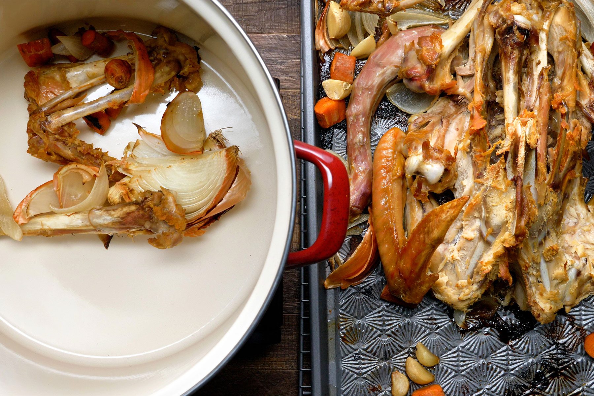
Is the gap between the camera and the diced carrot at pixel (36, 52) smaller than 20 centimetres? -> No.
I want to know how far the red pot handle at pixel (329, 208) is from the diced carrot at pixel (36, 52). -> Roughly 24.4 centimetres.
Let me check the distance from the spot at (12, 126) to the roasted onion at pixel (178, 177). -> Roughly 14.1 centimetres.
From where this photo was taken, how far away is the roasted onion at pixel (178, 177)? -> Roughly 34.9 centimetres.
Is the spot at (536, 289) nearer to the camera than the red pot handle at pixel (329, 208), or the other way round? -> The red pot handle at pixel (329, 208).
Please tell me the depth of the spot at (185, 54) as seen from the camera. -> Roughly 36.4 centimetres.
depth of the spot at (483, 171) -> Roughly 36.5 centimetres.
